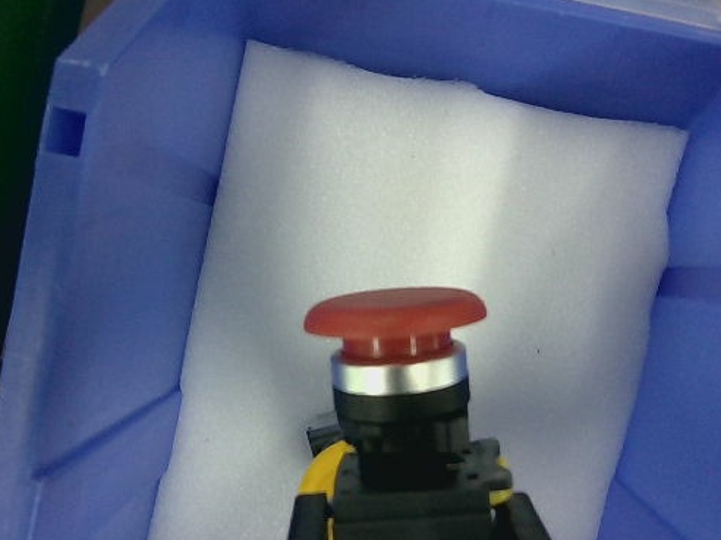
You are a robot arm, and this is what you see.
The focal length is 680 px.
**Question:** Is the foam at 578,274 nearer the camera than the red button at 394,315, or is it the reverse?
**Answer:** the red button

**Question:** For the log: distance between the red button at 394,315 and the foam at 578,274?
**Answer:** ~4.8 inches

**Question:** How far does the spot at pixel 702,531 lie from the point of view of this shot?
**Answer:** ~7.3 inches

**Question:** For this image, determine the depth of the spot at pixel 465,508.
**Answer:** ~5.4 inches

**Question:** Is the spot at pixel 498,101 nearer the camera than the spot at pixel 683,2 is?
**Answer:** no

